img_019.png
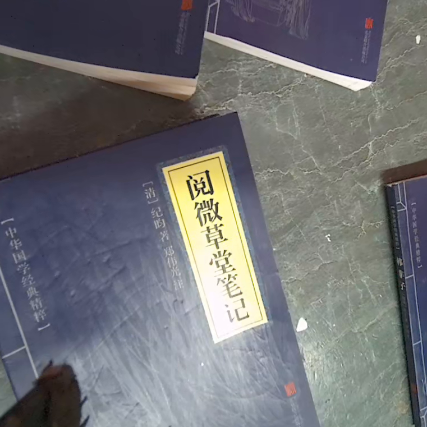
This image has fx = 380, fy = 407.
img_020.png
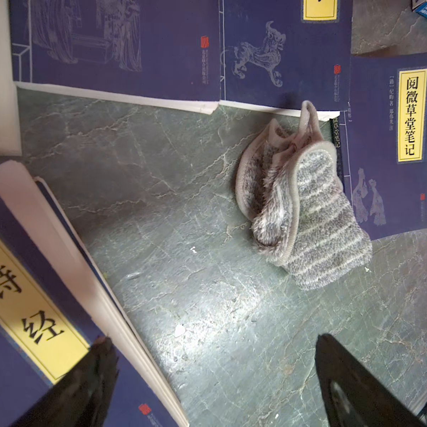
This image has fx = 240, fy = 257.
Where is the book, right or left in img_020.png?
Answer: right
